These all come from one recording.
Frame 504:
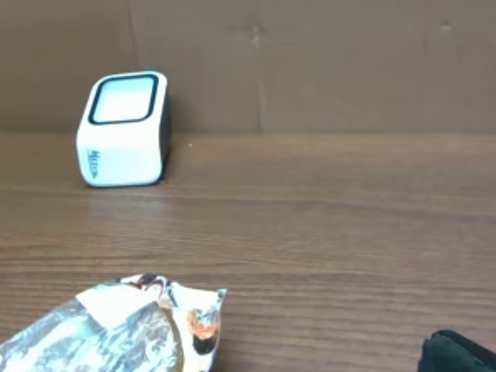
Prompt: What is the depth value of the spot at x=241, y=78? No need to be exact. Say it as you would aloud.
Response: six hundred thirty-two millimetres

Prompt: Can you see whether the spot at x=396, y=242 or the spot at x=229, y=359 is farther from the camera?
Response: the spot at x=396, y=242

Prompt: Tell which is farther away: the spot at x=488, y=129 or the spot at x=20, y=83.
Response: the spot at x=20, y=83

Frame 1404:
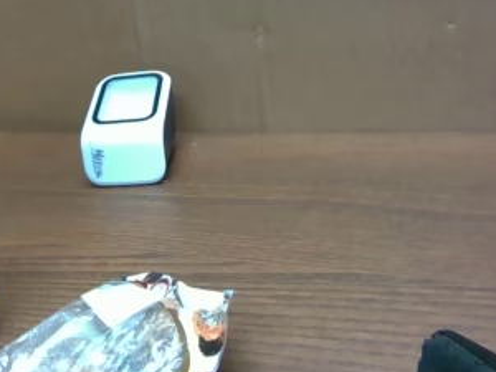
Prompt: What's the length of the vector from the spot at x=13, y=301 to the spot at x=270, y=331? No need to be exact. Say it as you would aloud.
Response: two hundred millimetres

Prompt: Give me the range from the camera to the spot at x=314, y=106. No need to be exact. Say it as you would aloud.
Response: six hundred twenty-five millimetres

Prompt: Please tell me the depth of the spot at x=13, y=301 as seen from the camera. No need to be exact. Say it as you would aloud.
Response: four hundred two millimetres

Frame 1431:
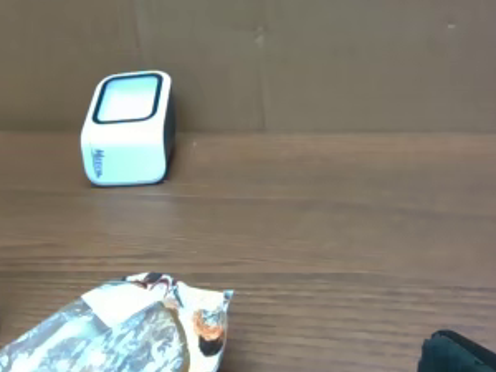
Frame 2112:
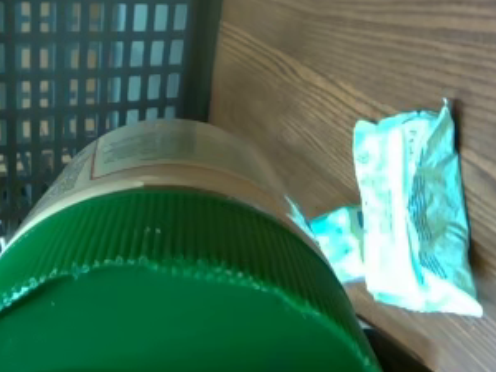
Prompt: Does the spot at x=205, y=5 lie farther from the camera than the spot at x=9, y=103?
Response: yes

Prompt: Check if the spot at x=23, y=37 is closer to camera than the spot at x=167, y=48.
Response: yes

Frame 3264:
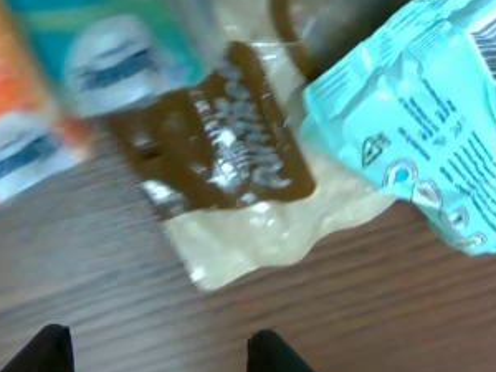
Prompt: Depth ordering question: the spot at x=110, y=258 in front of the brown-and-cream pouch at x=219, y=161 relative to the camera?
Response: no

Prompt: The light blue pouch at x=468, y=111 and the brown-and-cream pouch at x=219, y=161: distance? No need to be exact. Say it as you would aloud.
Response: eighty millimetres

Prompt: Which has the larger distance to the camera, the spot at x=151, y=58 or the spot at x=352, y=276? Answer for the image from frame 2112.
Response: the spot at x=151, y=58

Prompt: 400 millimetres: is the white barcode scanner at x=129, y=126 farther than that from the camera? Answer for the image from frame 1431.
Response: yes

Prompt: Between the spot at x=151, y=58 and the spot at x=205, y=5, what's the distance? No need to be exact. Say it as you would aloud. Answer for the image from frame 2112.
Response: eighty-one millimetres

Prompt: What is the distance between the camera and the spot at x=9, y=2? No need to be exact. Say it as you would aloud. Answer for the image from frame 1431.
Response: six hundred fifty-eight millimetres

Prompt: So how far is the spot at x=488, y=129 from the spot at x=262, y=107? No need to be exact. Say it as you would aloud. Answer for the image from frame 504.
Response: two hundred thirty-nine millimetres

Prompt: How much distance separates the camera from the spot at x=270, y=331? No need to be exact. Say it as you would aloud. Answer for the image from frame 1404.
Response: three hundred sixty-one millimetres

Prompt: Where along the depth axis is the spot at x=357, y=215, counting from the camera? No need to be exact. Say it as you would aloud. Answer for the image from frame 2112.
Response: four hundred three millimetres

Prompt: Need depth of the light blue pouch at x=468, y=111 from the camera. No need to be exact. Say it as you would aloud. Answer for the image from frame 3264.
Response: one hundred seventy-three millimetres

